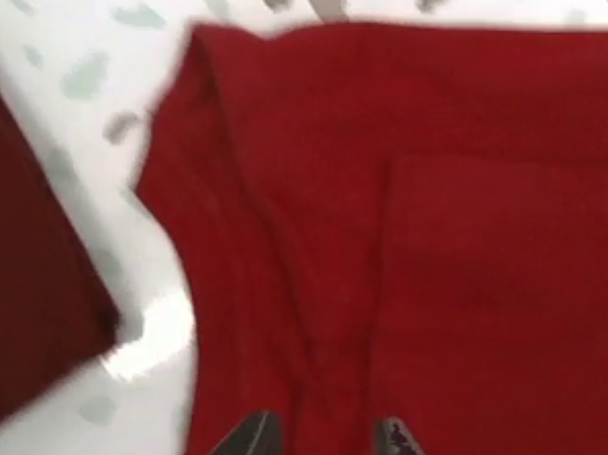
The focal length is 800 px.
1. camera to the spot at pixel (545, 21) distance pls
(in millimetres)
289 mm
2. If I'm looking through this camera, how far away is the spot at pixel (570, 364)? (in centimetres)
28.5 cm
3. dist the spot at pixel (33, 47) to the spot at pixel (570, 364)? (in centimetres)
22.8 cm
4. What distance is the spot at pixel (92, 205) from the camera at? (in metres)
0.300 m
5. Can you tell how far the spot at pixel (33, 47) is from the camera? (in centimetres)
30.3 cm
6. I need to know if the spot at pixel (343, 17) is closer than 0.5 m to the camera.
yes
